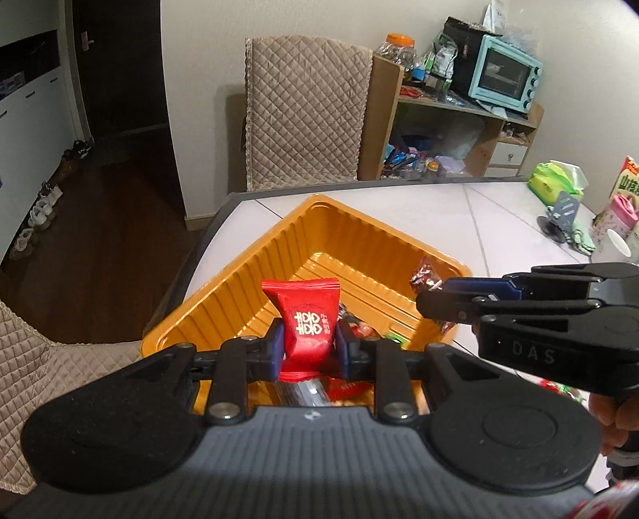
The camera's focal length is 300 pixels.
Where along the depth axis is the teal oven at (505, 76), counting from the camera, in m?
0.951m
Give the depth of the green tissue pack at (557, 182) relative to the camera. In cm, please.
53.4cm
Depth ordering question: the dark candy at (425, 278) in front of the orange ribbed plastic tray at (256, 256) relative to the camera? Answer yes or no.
Yes
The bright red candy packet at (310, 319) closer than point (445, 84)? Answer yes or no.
Yes
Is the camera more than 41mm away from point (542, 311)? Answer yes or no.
Yes
